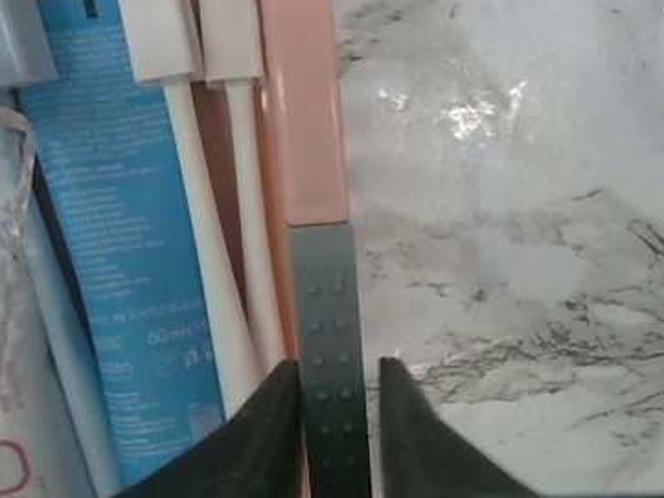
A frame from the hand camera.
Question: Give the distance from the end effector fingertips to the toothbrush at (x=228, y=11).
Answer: about 89 millimetres

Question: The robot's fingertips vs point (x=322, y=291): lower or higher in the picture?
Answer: lower

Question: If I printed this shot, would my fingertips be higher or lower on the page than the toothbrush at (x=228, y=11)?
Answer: lower

